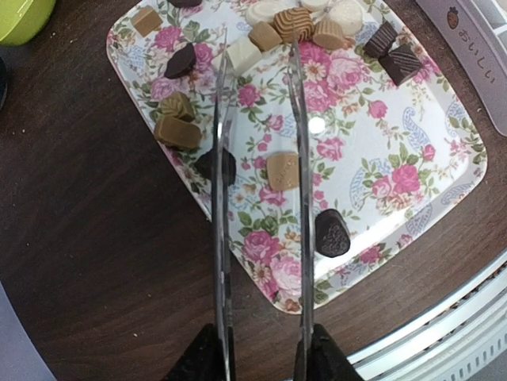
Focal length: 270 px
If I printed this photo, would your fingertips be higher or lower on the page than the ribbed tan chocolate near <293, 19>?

Lower

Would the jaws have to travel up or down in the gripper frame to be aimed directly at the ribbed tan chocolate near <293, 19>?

Up

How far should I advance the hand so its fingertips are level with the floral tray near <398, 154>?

11.9 cm

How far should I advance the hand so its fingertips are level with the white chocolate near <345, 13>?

14.6 cm

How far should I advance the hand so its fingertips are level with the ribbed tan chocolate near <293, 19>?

13.5 cm

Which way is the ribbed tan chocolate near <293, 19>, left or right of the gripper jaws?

Right

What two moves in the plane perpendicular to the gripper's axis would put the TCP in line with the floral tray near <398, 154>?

10.3 cm to the right, 4.1 cm up

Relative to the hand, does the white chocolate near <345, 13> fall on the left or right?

Right

